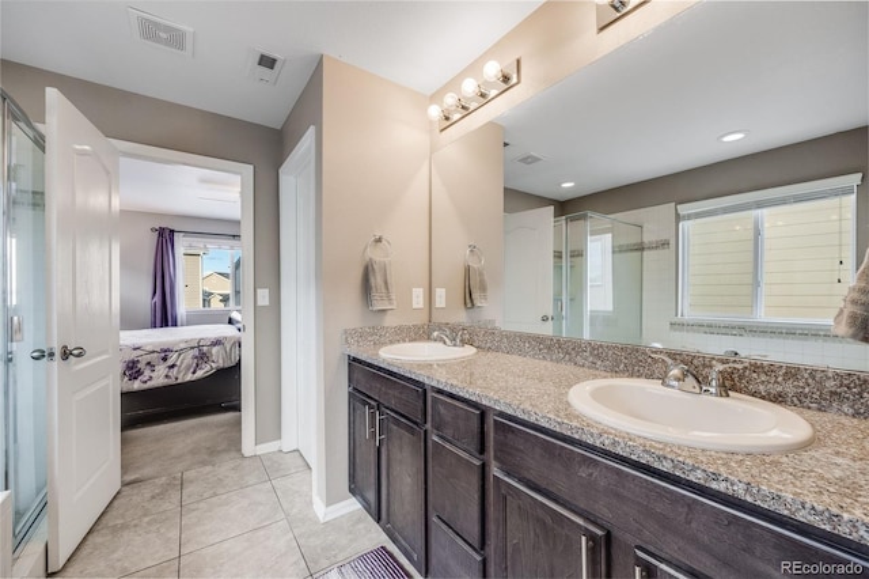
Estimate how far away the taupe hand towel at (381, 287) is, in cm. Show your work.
Edges: (376, 258), (382, 310)
True size ≈ 28.2 cm
Apparent size = √((382 − 376)² + (310 − 258)²) = 52 px
Focal length ≈ 350 px
Depth = focal length × true size ÷ apparent size = 350 × 28.2 ÷ 52 = 189.8 cm
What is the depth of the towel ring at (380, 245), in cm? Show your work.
Edges: (364, 249), (391, 249)
True size ≈ 14.9 cm
Apparent size = 391 − 364 = 27 px
Depth = focal length × true size ÷ apparent size = 350 × 14.9 ÷ 27 = 193.1 cm
